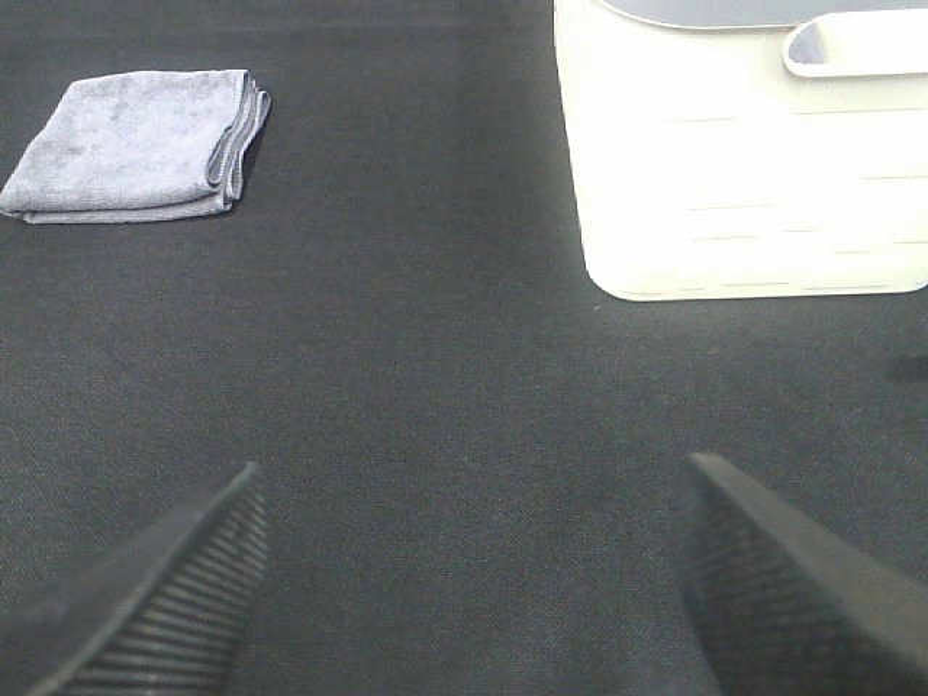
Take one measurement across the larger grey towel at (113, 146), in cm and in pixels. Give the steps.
True size ≈ 16.5 cm
Edge pixels: (27, 148), (247, 145)
Size in the image = √((247 - 27)² + (148 - 145)²) = 220 px
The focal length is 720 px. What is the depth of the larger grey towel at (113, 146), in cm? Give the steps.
Distance from the camera = focal length × true size / size in the image = 720 × 16.5 / 220 = 54.0 cm
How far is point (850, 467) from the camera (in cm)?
38.9
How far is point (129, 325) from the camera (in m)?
0.470
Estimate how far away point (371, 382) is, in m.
0.435
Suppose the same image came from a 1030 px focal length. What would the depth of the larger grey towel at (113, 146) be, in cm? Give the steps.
Distance from the camera = focal length × true size / size in the image = 1030 × 16.5 / 220 = 77.2 cm
